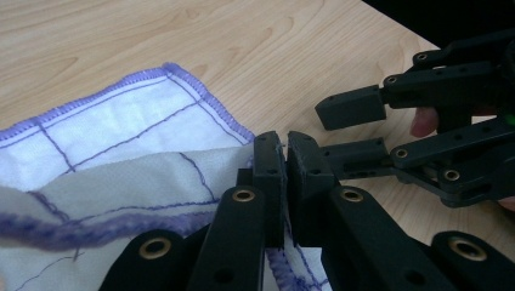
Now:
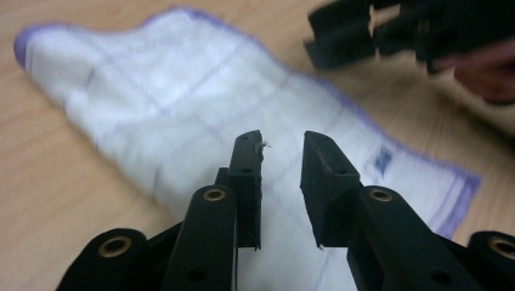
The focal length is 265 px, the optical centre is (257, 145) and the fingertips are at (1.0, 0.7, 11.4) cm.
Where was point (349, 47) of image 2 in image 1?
[362, 171]
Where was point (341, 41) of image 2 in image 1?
[355, 164]
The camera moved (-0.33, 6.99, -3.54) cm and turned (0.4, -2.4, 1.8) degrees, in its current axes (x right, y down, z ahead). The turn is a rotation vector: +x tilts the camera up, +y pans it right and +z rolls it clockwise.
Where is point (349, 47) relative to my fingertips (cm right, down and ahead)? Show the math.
In image 1: (362, 171)
Lens distortion: small
Corrected for the turn = (362, 171) rotated by (-0.4, 2.4, -1.8) degrees = (376, 170)
Parallax in y = 170 - 47 = 123 px
Pixels from centre = 170 - 145 = 25 px
Depth = (focal length * move down - pixels from centre * move ahead) / parallax = (265 * 6.99 - 25 * (-3.54)) / 123 = (1852.35 - (-88.5)) / 123 = 1940.85 / 123 = 15.8 cm
Right of the camera = (x - centre x) * depth / focal length = (349 - 257) * 15.8 / 265 = 5.5 cm
Down from the camera = (y - centre y) * depth / focal length = (47 - 145) * 15.8 / 265 = -5.8 cm
Offset = (right, down, depth) - fingertips = (5.5, -5.8, 15.8) - (1.0, 0.7, 11.4) = (4.5, -6.5, 4.4) cm
Between the fingers? no
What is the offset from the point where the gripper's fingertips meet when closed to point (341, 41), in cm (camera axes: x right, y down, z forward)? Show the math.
In image 1: (355, 164)
Lens distortion: small
Corrected for the turn = (355, 164) rotated by (-0.4, 2.4, -1.8) degrees = (368, 163)
Parallax in y = 163 - 41 = 122 px
Pixels from centre = 163 - 145 = 18 px
Depth = (focal length * move down - pixels from centre * move ahead) / parallax = (265 * 6.99 - 18 * (-3.54)) / 122 = (1852.35 - (-63.72)) / 122 = 1916.07 / 122 = 15.7 cm
Right of the camera = (x - centre x) * depth / focal length = (341 - 257) * 15.7 / 265 = 5.0 cm
Down from the camera = (y - centre y) * depth / focal length = (41 - 145) * 15.7 / 265 = -6.2 cm
Offset = (right, down, depth) - fingertips = (5.0, -6.2, 15.7) - (1.0, 0.7, 11.4) = (4.0, -6.9, 4.3) cm
Between the fingers? no
